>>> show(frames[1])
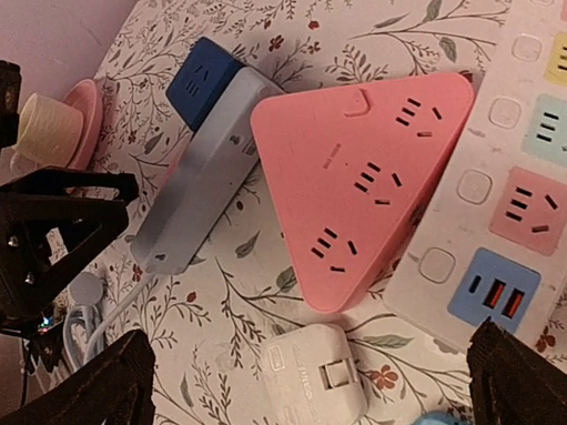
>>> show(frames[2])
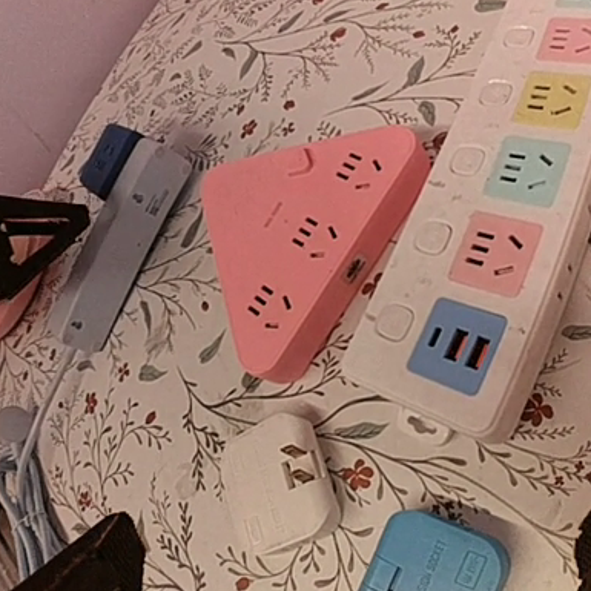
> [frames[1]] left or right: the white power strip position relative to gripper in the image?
right
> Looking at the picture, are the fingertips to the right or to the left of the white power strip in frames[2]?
left
